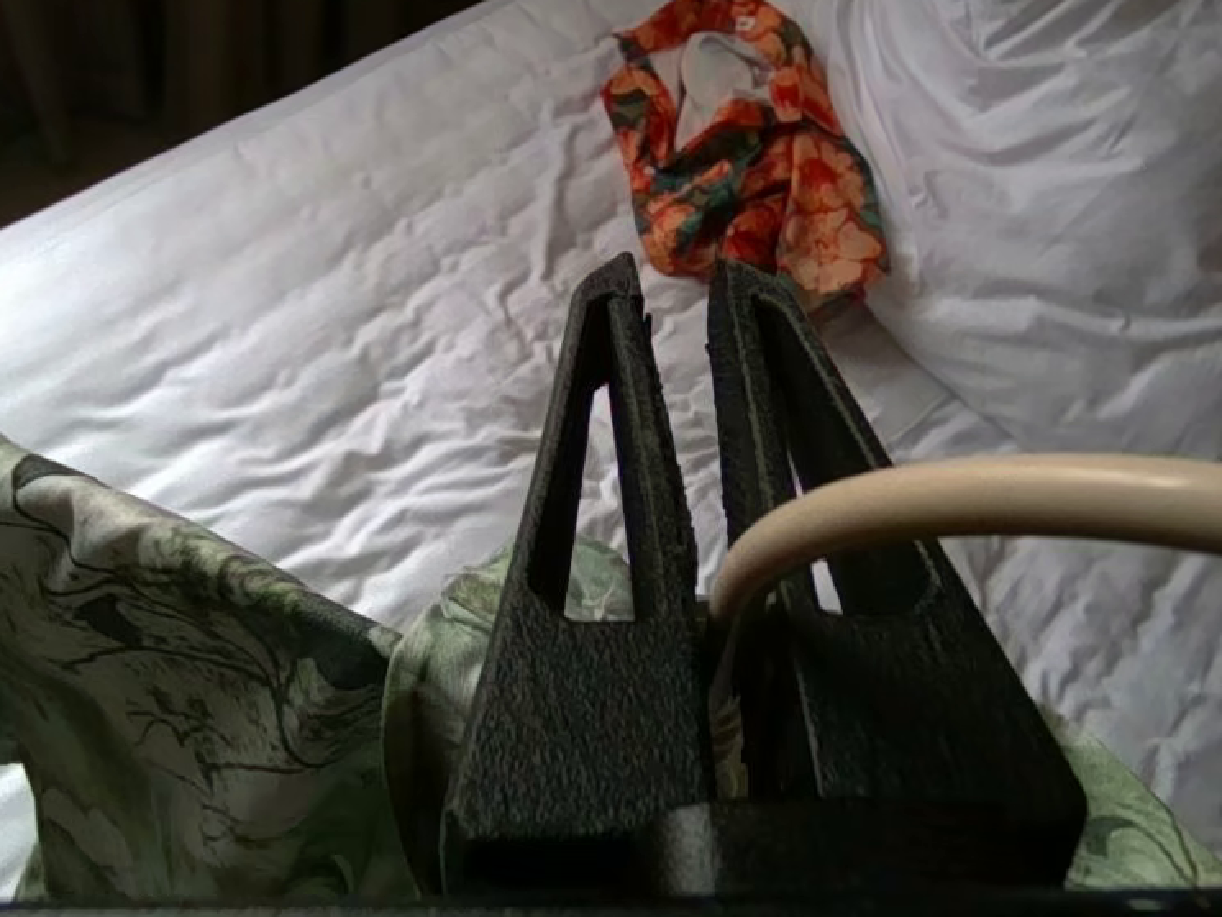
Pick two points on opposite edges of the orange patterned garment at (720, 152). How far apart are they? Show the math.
Real size ≈ 22.5 cm
Opposite edges: (628, 178), (838, 121)
Size in the image = √((838 - 628)² + (178 - 121)²) = 218 px
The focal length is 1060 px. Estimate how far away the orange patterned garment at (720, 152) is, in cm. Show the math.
Distance from the camera = focal length · real size / size in the image = 1060 · 22.5 / 218 = 109.4 cm
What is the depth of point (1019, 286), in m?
0.97
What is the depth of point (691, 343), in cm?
102.3
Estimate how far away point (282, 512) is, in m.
0.84
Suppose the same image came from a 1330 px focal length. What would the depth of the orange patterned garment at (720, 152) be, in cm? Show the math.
Distance from the camera = focal length · real size / size in the image = 1330 · 22.5 / 218 = 137.3 cm
